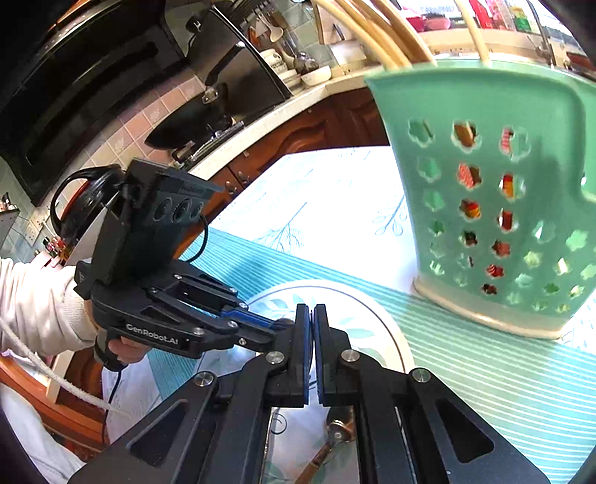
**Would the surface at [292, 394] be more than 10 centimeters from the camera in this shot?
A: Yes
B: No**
B

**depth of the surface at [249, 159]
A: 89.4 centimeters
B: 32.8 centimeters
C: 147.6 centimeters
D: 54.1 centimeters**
D

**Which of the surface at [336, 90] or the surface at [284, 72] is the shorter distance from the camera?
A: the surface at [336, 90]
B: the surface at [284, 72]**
A

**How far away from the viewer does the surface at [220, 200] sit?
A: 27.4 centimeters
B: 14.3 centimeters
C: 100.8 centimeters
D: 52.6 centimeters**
D

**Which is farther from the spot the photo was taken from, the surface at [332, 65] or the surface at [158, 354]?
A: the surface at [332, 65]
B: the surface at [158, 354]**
A

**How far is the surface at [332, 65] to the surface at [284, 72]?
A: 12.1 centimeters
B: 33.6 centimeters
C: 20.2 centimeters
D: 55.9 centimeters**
C

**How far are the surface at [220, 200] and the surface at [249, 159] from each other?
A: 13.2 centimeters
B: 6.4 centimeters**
A

